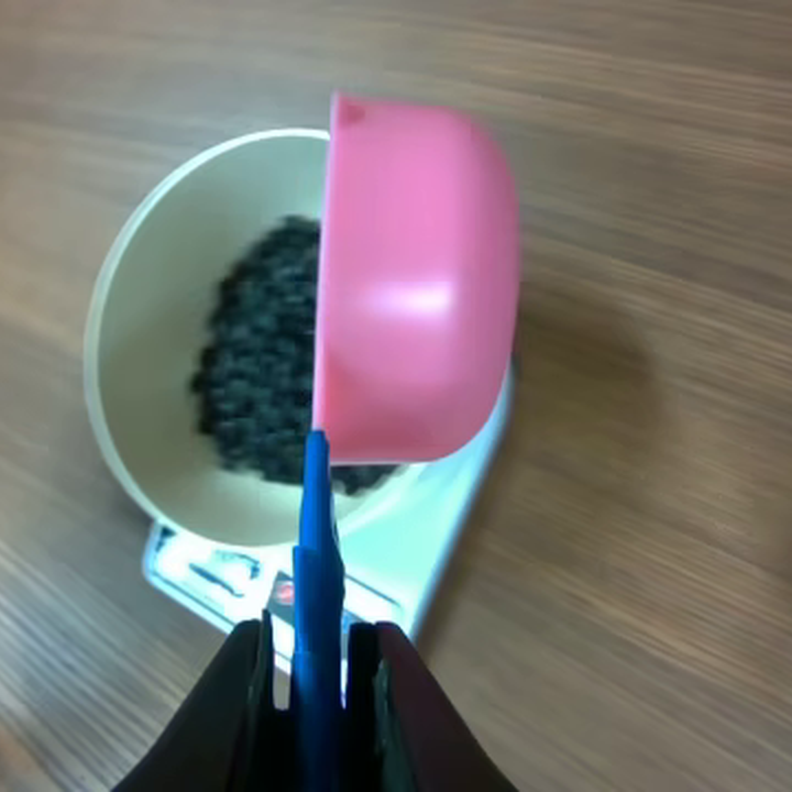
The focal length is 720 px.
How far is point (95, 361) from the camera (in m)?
0.316
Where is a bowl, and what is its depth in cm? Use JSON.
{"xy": [249, 183], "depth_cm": 31.8}
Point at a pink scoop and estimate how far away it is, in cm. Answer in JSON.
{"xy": [421, 243], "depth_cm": 14.3}
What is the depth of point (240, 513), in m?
0.310
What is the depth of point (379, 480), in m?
0.313
